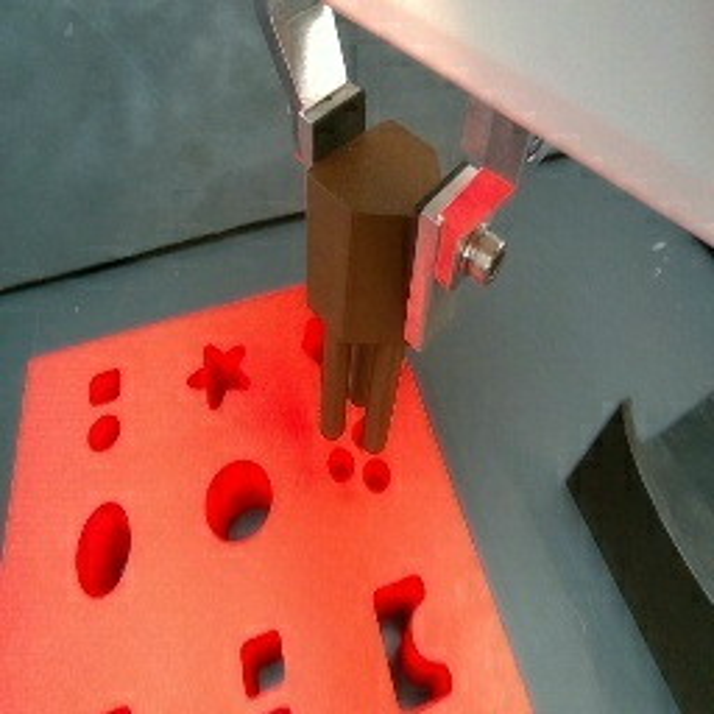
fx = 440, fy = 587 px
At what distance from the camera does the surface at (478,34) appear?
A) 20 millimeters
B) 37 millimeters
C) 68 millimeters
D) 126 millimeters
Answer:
C)
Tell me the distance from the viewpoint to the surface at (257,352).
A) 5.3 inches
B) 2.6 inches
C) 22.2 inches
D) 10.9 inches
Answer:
D)
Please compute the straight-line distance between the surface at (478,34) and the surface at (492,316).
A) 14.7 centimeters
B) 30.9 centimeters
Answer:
B)
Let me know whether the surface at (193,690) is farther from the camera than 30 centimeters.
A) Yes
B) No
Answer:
B)
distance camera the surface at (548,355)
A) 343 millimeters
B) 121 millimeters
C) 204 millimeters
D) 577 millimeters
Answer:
A)
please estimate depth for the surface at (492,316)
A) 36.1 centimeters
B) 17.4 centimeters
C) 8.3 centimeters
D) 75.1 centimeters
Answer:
A)
